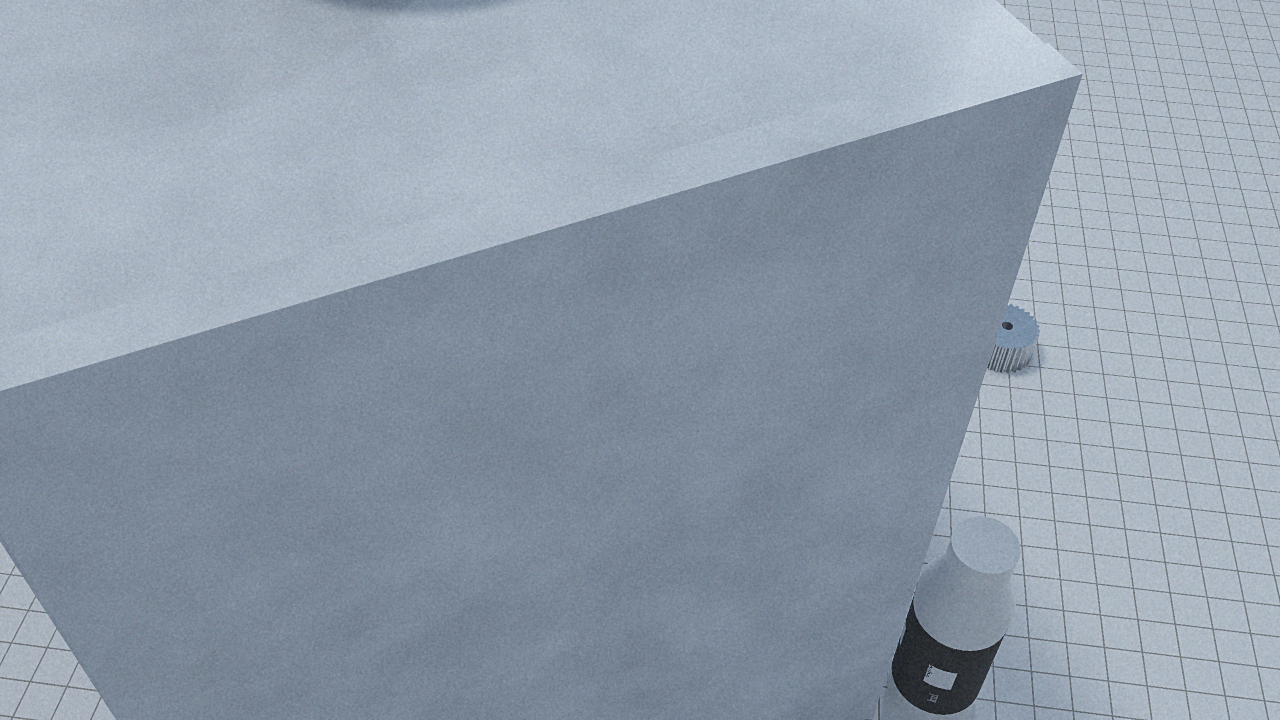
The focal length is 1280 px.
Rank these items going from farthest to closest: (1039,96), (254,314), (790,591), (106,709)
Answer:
1. (106,709)
2. (790,591)
3. (1039,96)
4. (254,314)

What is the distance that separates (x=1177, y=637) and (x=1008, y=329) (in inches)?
8.50

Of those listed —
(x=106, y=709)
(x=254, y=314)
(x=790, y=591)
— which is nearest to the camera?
(x=254, y=314)

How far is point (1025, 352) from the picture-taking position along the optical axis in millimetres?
792

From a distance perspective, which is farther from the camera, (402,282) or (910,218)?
(910,218)

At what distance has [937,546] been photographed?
2.350ft

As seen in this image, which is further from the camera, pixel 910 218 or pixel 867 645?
pixel 867 645

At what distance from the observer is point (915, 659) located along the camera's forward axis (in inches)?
24.07

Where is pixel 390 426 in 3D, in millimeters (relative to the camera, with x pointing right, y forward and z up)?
(-66, 336, -18)

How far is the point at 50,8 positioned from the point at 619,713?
12.99 inches

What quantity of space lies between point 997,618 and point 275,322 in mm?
391

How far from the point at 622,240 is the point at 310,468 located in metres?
0.10

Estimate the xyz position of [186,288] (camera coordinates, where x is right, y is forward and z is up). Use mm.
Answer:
(-105, 295, 17)

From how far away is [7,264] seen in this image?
30.1 cm

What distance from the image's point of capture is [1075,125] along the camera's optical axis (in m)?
0.97

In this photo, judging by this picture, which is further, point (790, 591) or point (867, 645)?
point (867, 645)

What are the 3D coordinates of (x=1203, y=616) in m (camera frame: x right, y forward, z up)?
(0.304, 0.688, -0.138)

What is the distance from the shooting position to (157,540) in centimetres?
32.9

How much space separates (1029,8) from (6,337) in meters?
0.96

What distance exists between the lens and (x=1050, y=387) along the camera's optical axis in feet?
2.61

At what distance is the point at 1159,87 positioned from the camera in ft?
3.29

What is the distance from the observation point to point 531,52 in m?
0.36

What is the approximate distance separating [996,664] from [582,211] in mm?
451
